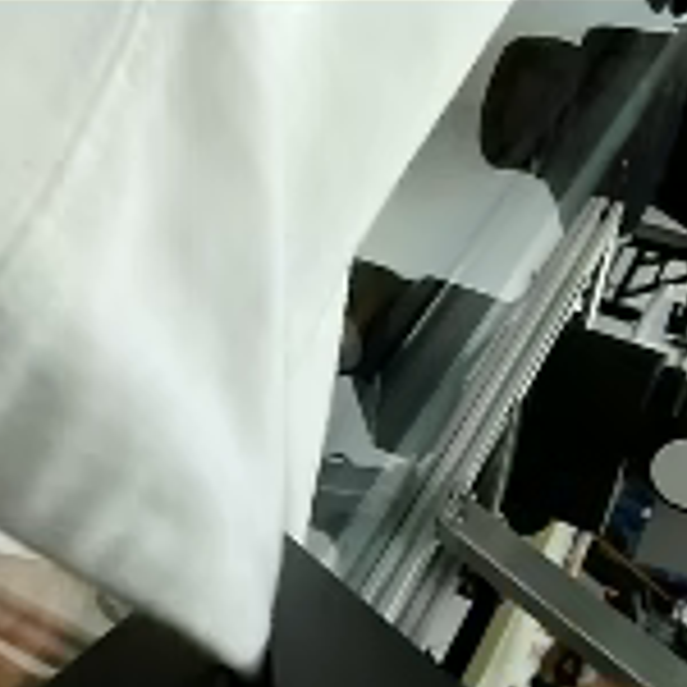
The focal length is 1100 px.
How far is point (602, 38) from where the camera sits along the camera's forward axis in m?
0.674

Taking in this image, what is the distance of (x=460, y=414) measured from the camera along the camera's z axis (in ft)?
2.211

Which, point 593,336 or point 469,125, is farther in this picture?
point 593,336

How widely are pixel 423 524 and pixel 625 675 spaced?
135 mm

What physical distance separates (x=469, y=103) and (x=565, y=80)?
16.1 centimetres

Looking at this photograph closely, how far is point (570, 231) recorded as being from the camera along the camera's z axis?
809mm

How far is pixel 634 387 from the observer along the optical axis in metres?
0.736

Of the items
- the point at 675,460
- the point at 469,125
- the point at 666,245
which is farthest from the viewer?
the point at 666,245

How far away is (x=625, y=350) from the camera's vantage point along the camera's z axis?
2.502 ft

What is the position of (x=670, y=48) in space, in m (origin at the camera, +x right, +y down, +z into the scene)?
(0.258, -0.234, 0.909)

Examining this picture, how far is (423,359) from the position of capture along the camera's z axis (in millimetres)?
563

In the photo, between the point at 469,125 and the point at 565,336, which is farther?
the point at 565,336

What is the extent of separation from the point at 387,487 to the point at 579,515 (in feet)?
0.855

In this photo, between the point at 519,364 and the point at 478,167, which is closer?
the point at 478,167

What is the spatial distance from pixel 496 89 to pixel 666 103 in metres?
0.552

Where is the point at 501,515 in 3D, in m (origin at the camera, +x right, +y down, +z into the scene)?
(0.115, 0.126, 0.811)

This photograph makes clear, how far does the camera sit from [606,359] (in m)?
0.753

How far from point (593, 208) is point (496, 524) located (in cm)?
31.4

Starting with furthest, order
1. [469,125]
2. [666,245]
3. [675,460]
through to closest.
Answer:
[666,245], [675,460], [469,125]

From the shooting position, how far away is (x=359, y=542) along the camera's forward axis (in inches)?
21.60

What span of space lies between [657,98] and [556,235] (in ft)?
0.879

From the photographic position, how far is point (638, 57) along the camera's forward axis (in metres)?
0.797

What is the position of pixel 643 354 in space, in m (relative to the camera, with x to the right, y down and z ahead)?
(0.200, 0.008, 0.758)
